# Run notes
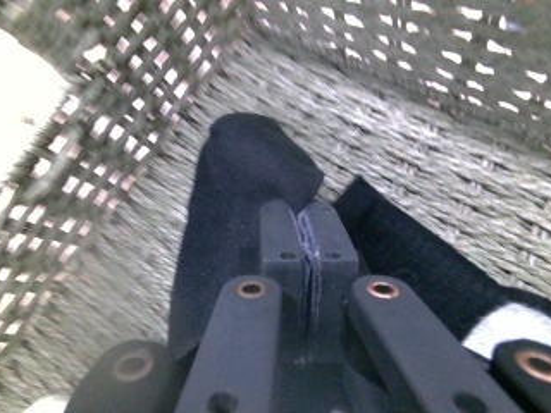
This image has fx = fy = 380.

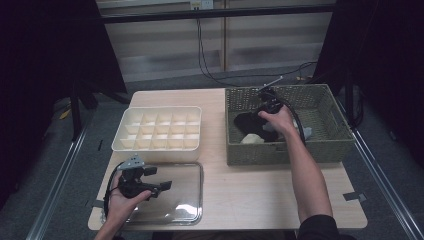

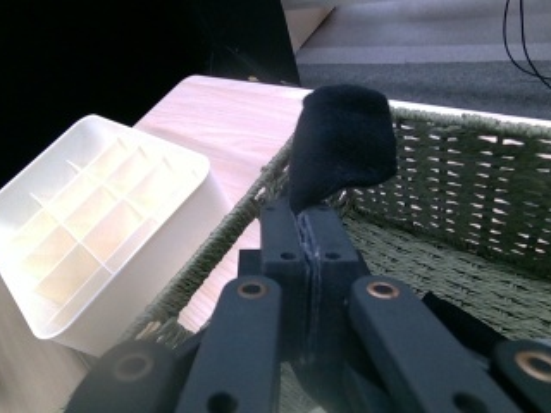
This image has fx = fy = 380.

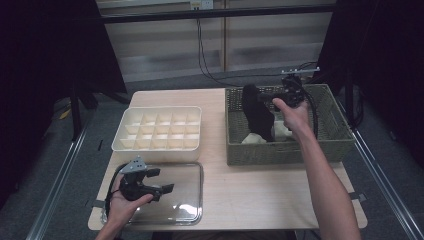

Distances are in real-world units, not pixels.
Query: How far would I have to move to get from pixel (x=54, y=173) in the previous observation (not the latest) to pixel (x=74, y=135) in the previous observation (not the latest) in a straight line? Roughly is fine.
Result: 6 cm
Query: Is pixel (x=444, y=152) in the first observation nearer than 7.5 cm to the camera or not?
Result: No
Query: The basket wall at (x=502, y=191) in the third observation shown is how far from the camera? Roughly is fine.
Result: 22 cm
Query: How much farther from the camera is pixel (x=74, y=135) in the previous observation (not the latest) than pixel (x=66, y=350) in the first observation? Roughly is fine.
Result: 33 cm
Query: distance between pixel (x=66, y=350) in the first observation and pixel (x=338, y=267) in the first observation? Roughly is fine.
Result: 15 cm
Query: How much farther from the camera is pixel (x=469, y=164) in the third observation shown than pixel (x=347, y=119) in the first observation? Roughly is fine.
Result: 5 cm
